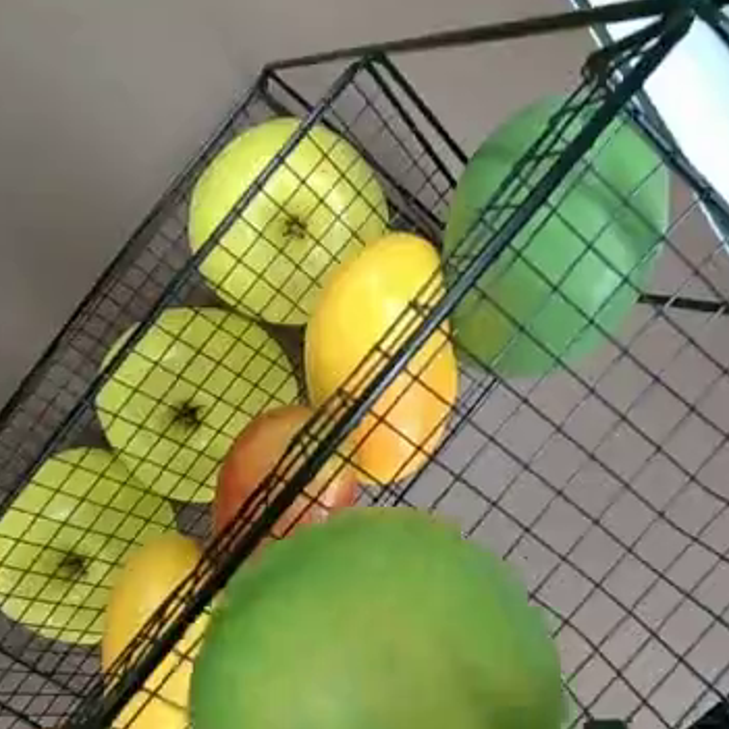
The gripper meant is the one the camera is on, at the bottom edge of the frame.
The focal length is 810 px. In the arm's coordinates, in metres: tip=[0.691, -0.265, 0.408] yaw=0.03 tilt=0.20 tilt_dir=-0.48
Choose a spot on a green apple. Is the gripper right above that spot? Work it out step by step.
Green apple: pixel (314, 212)
Spot straight below the gripper: (353, 725)
Offset right in the picture ≈ 0.018 m (measured in the arm's xy plane; from this camera angle, the point appears left of the landing spot)
Offset up in the picture ≈ 0.114 m
Picture right, in the arm's axes = (cos(yaw), sin(yaw)) = (cos(0.03), sin(0.03)) = (1.000, 0.030)
Picture up, in the arm's axes = (-sin(yaw), cos(yaw)) = (-0.030, 1.000)
Move = offset right × picture right + offset up × picture up = 0.018 × (1.000, 0.030) + 0.114 × (-0.030, 1.000) = (0.015, 0.115) m
Target = tip + move = (0.691, -0.265) + (0.015, 0.115) = (0.706, -0.150) m
Length of the move = √(0.015² + 0.115²) = 0.116 m
Lined up (within 0.02 m)? 0.116 ≥ 0.02, so no
